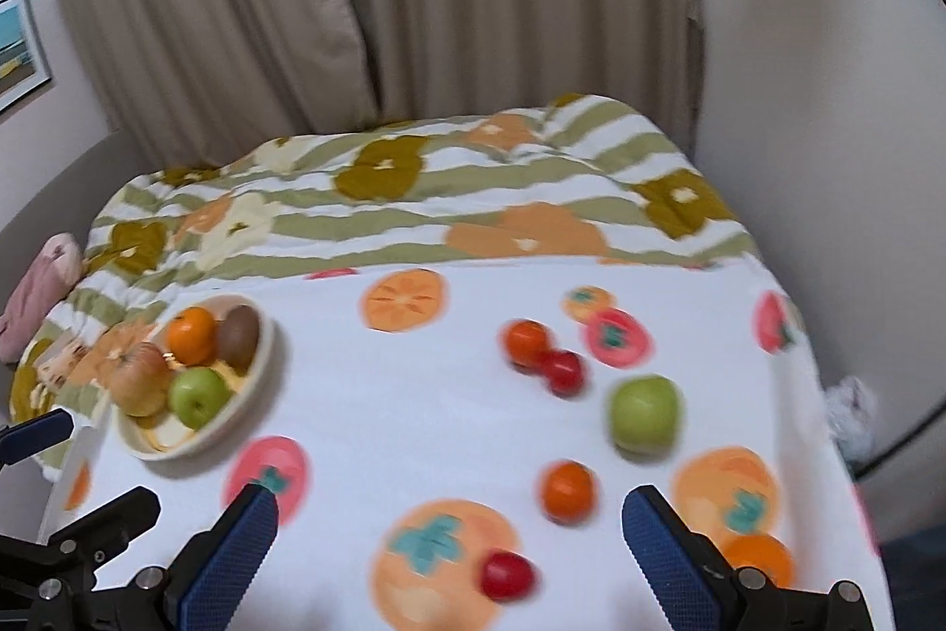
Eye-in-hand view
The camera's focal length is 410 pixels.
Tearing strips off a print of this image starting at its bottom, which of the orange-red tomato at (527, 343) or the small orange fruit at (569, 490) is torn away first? The small orange fruit.
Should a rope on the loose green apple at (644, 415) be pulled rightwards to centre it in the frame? No.
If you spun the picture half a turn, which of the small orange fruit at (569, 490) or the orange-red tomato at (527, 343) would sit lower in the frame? The orange-red tomato.
